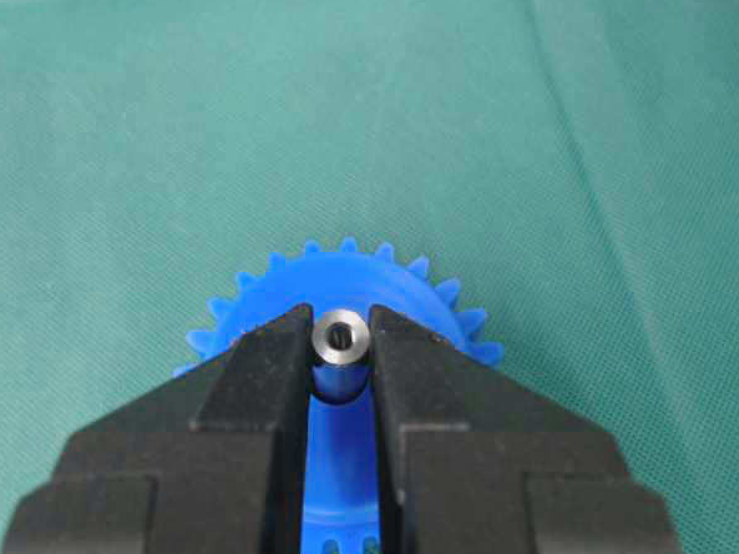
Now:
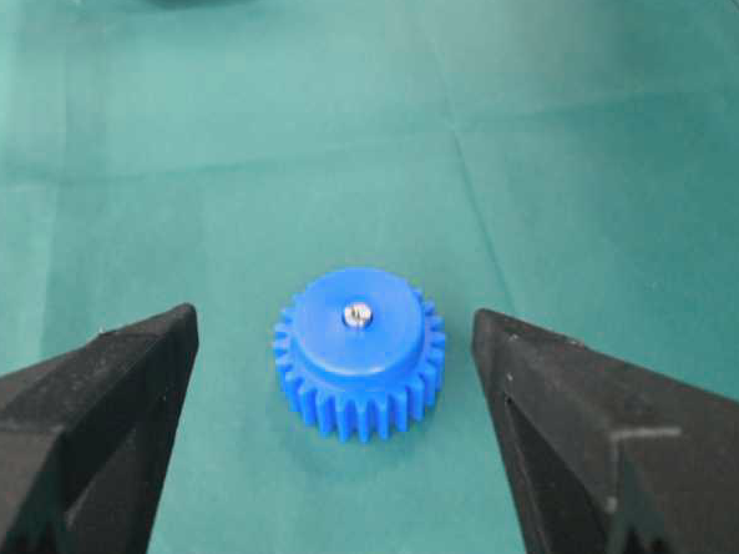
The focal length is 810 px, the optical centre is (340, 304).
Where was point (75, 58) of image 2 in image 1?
out of view
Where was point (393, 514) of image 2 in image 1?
out of view
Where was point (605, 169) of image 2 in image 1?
out of view
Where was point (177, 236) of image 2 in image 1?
[10, 144]
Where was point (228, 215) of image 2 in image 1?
[102, 99]
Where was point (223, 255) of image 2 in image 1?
[94, 182]
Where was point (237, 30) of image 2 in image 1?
out of view
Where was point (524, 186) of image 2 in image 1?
[635, 34]
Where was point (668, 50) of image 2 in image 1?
out of view
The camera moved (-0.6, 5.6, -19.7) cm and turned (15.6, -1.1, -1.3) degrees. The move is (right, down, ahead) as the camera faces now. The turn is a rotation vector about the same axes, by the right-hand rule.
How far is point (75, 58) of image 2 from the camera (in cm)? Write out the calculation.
Same point in image 1: out of view, so can't triangulate
Estimated depth ~ 55.6 cm
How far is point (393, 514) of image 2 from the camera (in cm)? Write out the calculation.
Same point in image 1: out of view, so can't triangulate
Estimated depth ~ 35.3 cm
